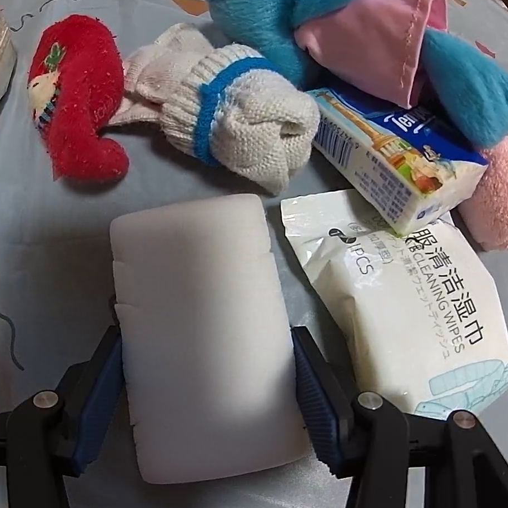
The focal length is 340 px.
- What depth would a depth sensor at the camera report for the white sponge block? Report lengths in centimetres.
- The distance from the camera to the white sponge block is 10 cm.
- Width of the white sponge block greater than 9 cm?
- No
